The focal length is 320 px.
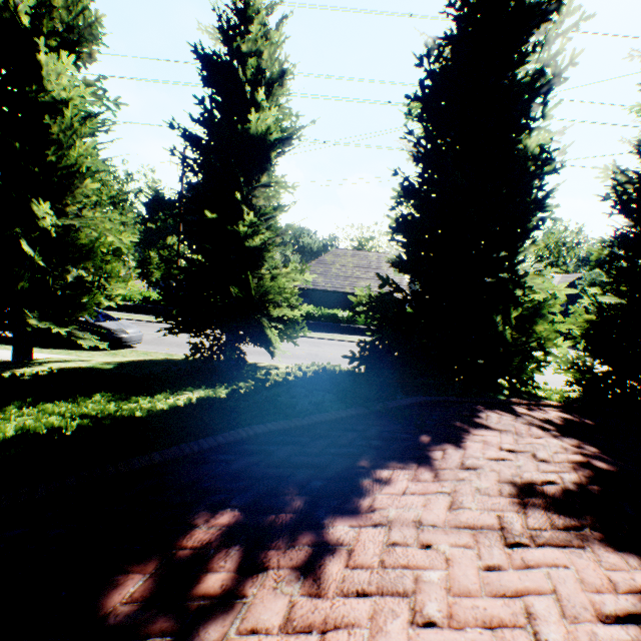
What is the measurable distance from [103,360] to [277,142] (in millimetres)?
7199

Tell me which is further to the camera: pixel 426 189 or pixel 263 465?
pixel 426 189

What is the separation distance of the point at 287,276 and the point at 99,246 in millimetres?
4564

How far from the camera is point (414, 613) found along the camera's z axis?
5.31ft

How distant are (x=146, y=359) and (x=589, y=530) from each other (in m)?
9.16

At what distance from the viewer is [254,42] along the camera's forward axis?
696 centimetres

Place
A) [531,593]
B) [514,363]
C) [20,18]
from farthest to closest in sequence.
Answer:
[20,18]
[514,363]
[531,593]

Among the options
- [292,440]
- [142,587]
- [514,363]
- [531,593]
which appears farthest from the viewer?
[514,363]

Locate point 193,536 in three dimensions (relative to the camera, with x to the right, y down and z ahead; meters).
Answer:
(-0.78, 1.33, 1.97)

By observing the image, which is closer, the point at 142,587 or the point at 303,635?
the point at 303,635

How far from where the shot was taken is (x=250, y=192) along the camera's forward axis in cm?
804

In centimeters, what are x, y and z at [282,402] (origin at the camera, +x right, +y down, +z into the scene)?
(-49, 107, 421)

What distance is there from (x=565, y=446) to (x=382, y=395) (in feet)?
7.77

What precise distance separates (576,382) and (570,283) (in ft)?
212

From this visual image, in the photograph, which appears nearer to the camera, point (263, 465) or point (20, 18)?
point (263, 465)

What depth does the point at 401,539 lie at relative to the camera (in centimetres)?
212

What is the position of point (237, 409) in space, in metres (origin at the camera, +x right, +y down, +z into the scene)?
(-1.02, 1.10, 3.97)

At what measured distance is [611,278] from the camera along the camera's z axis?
27.1 feet

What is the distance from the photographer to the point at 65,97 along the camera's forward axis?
7.30 meters

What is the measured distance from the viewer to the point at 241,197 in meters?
7.48

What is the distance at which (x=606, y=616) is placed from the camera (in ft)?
5.61

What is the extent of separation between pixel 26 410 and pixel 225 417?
113 inches

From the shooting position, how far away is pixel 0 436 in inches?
124
